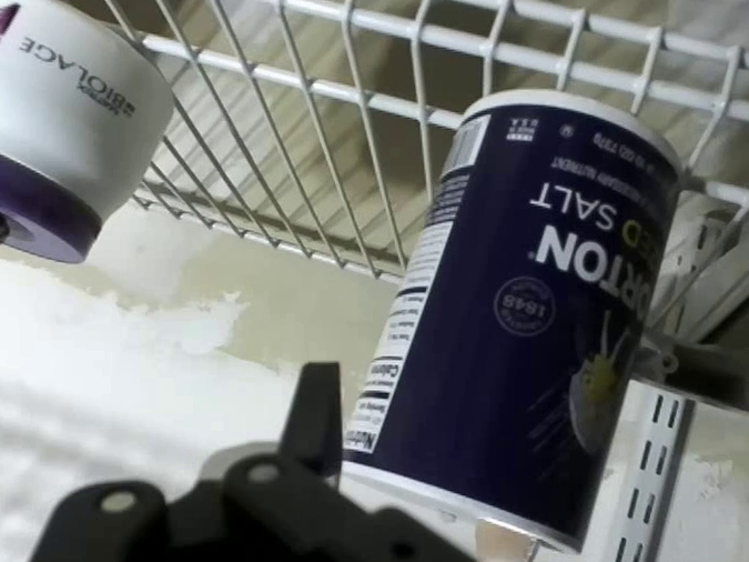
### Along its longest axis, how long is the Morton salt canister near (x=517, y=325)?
around 13.8 cm

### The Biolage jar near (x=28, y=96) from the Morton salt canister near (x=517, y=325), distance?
around 20.4 cm

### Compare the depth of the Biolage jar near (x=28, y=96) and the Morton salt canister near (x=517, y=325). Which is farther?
the Biolage jar

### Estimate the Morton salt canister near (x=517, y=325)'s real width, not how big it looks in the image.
around 7.8 cm

